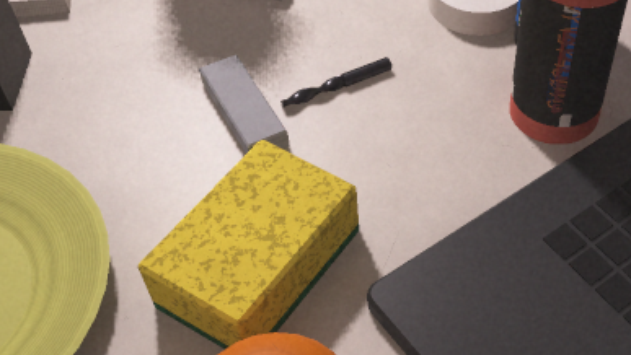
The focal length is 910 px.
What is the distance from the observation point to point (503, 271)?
0.440 m

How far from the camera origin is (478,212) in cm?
47.9

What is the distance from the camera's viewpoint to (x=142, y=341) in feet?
1.473

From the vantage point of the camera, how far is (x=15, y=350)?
442 mm

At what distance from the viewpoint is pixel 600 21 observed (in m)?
0.433
